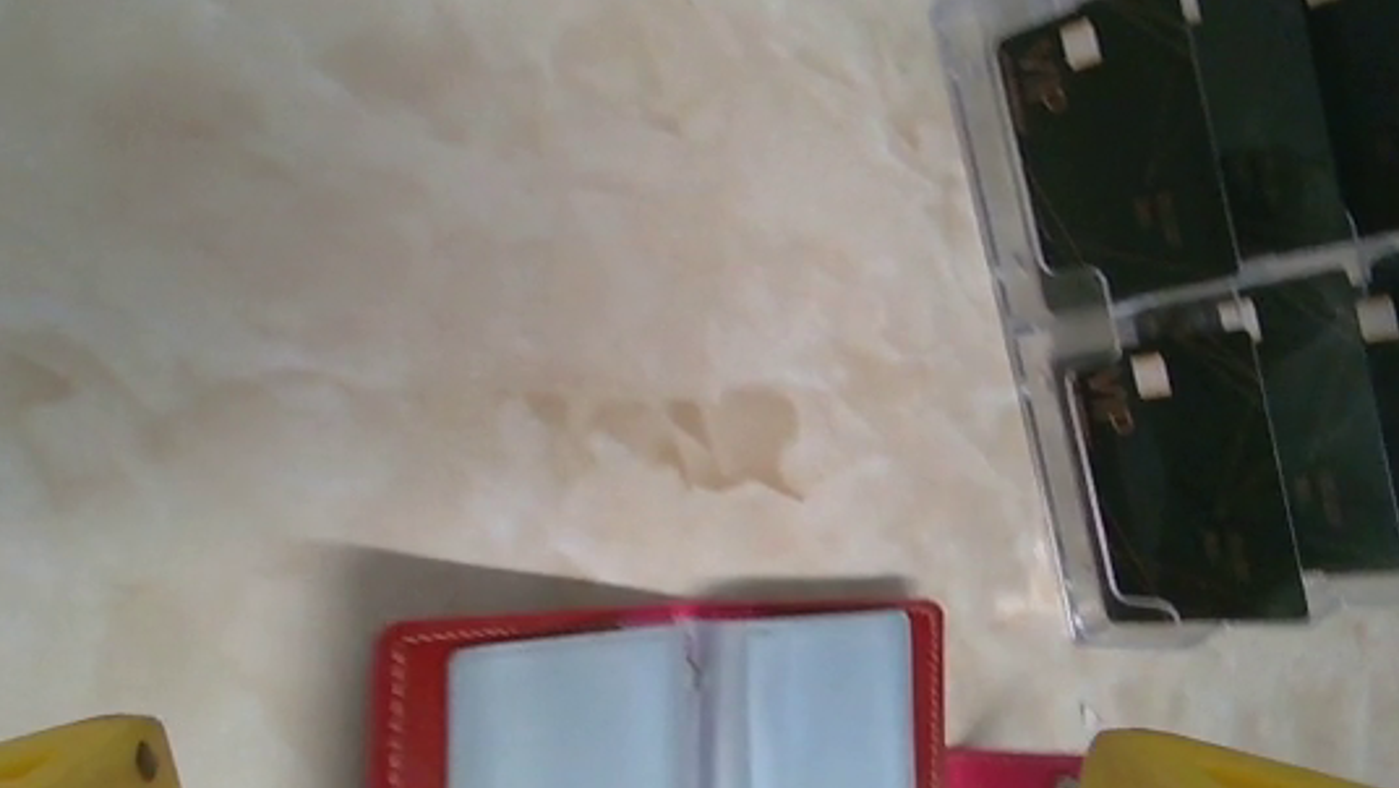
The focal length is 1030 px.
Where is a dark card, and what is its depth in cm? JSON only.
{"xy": [1102, 84], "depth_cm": 29.0}
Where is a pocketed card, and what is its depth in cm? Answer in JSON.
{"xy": [1191, 502], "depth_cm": 29.4}
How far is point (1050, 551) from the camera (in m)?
0.310
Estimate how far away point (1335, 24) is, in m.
0.280
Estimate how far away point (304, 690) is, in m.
0.186
